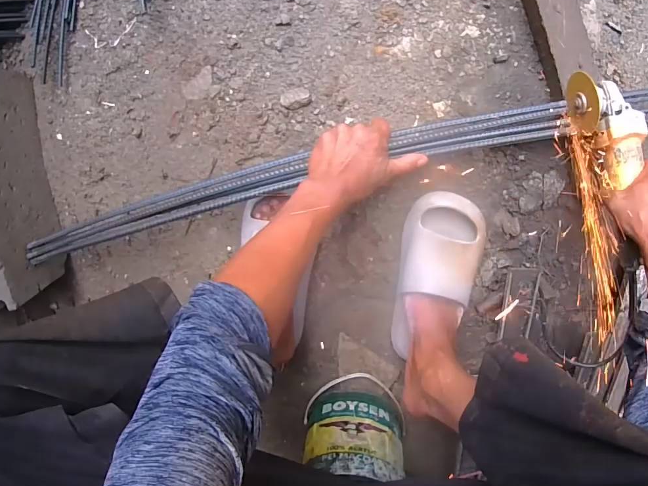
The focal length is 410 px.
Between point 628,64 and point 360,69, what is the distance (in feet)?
1.49

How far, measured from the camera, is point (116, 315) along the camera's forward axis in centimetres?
35.5

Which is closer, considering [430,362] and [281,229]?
[281,229]

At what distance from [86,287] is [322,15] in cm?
64.4

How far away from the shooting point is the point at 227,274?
34.6 centimetres

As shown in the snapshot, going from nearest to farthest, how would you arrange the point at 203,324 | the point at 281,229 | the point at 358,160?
the point at 203,324
the point at 281,229
the point at 358,160

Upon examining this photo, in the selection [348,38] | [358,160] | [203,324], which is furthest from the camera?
[348,38]

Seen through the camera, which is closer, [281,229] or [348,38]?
[281,229]

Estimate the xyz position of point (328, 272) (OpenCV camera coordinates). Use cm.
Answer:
(0.7, 4.6, 63.4)

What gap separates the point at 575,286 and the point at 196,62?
28.75 inches

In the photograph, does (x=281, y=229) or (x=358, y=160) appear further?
(x=358, y=160)

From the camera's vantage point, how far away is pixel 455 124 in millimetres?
510

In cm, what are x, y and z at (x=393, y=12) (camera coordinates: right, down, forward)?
(8.4, -33.0, 50.8)

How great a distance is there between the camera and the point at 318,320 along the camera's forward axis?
653 millimetres

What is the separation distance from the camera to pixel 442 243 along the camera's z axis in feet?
1.76

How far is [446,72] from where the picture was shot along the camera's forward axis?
51.6cm

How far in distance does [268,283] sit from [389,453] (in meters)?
0.37

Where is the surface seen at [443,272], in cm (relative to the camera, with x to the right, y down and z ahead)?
(16.6, 4.2, 54.5)

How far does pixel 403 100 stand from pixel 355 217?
182 mm

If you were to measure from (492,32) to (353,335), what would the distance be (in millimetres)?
519

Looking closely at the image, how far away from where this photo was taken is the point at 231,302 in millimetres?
314

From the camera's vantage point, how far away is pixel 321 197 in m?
0.44

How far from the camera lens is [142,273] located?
2.211 ft
